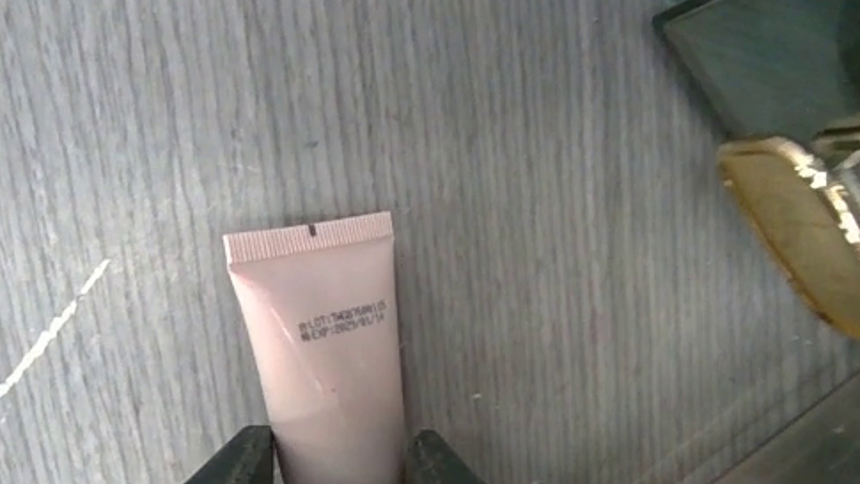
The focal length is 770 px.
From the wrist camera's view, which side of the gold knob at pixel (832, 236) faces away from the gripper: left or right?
right
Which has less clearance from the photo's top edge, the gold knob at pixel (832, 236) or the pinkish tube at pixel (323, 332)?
the gold knob
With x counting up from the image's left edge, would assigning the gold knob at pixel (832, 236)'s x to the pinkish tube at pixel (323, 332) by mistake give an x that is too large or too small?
too large
